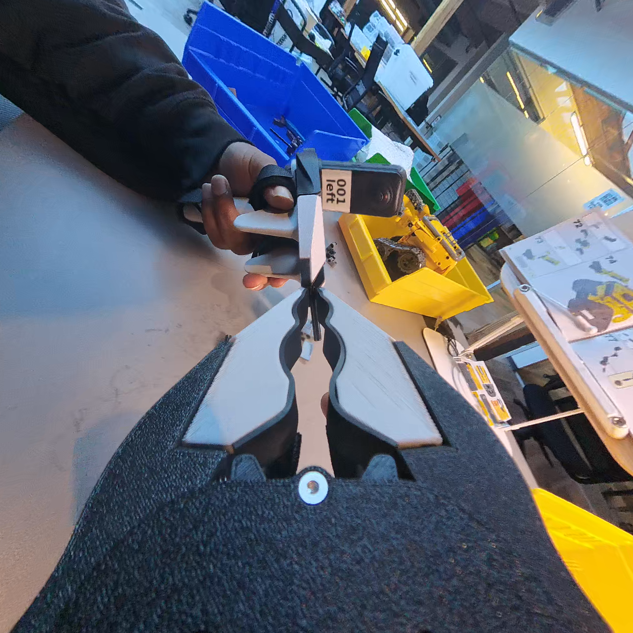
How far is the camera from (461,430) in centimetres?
6.7

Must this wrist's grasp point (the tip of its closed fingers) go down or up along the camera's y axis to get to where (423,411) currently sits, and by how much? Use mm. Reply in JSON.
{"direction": "down", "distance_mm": 40}

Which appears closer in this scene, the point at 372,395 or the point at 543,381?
the point at 372,395

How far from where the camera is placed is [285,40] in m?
2.037

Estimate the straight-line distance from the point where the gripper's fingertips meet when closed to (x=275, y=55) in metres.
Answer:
0.568

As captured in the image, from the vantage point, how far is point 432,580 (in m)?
0.041

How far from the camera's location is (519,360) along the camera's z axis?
3.291 metres

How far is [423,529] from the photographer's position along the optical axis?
0.152 ft

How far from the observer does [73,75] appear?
0.213 m

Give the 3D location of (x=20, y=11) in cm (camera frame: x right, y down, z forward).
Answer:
(-21.4, -22.1, 19.2)

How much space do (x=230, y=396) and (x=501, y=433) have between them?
0.565m

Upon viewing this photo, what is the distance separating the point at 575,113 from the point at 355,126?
521.4 cm

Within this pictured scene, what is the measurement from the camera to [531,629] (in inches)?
1.45

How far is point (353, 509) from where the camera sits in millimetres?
49

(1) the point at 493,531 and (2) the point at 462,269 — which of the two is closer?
(1) the point at 493,531

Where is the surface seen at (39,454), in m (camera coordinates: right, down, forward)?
(-0.137, 0.068, 0.132)

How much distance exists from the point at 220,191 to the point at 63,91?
0.165 m

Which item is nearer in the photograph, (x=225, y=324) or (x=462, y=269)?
(x=225, y=324)

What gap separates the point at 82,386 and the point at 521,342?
2273 mm

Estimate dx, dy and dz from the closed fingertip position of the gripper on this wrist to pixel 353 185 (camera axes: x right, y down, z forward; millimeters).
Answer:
(35, -110, 100)

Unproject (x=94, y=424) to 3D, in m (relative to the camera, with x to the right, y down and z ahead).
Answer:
(-0.125, 0.061, 0.150)

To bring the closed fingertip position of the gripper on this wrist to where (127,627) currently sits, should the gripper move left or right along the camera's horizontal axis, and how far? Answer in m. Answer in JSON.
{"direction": "left", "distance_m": 0.026}

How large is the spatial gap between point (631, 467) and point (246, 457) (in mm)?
448

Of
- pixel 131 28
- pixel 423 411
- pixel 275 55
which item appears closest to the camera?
pixel 423 411

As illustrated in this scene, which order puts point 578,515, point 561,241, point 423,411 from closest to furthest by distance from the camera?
point 423,411 < point 578,515 < point 561,241

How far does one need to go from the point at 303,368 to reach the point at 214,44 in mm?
480

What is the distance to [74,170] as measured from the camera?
0.724ft
